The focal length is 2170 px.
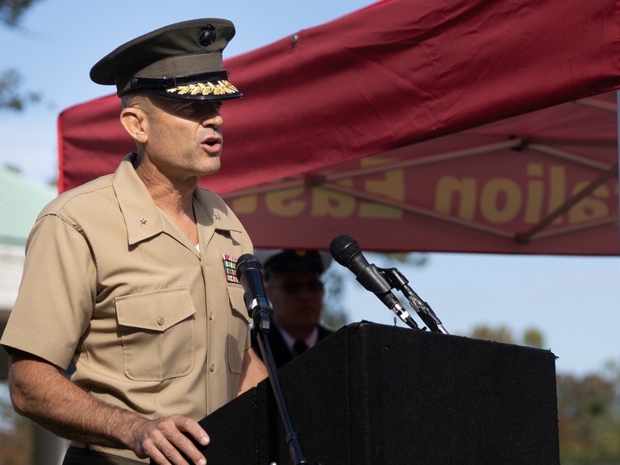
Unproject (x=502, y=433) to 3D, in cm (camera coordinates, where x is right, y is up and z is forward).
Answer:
(40, -42, 454)

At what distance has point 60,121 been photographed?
345 inches

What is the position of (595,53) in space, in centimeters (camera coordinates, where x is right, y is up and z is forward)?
(73, 46, 553)

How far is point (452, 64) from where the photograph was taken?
20.9ft

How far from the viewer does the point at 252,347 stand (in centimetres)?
659

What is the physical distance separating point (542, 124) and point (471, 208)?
1184 millimetres

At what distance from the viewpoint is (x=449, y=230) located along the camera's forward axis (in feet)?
36.1

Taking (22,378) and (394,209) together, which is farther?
(394,209)

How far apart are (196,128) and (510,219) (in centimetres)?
568

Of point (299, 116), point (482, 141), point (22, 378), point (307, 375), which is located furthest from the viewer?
point (482, 141)

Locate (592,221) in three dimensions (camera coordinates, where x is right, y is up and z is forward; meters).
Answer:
(1.46, 0.06, 11.25)

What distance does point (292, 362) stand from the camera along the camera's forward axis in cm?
413

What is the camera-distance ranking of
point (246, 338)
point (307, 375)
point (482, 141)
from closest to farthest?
point (307, 375)
point (246, 338)
point (482, 141)

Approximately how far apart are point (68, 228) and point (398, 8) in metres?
1.86

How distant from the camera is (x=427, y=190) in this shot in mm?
10767

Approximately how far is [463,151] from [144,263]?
491 cm

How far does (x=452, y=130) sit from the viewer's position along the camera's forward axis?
254 inches

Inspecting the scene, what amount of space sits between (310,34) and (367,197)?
3531 millimetres

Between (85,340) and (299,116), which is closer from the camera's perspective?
(85,340)

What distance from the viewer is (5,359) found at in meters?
25.7

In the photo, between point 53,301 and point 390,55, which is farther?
point 390,55

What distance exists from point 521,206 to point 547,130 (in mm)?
983

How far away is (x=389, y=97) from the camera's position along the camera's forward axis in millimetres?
6759
